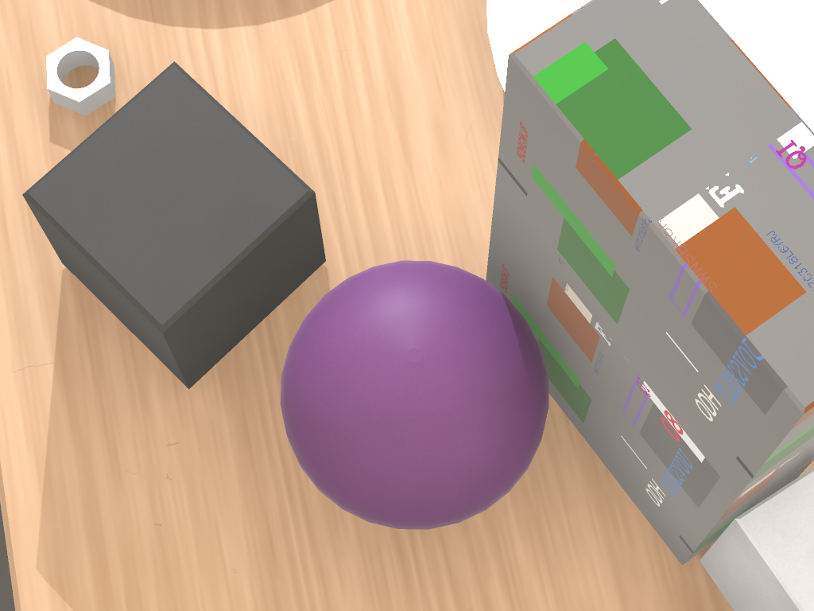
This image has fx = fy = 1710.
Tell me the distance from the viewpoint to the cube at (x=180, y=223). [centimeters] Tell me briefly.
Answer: Estimated at 45.9 centimeters.
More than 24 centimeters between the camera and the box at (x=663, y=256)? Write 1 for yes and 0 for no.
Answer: 1
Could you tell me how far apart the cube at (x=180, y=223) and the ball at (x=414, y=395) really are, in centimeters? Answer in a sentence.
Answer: I get 8.3 centimeters.
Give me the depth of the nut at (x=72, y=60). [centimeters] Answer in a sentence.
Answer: That's 53.2 centimeters.
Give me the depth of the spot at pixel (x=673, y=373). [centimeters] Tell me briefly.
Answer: 38.5 centimeters from the camera.
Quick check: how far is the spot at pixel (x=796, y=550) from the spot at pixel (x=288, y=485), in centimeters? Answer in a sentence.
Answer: They're about 14.8 centimeters apart.
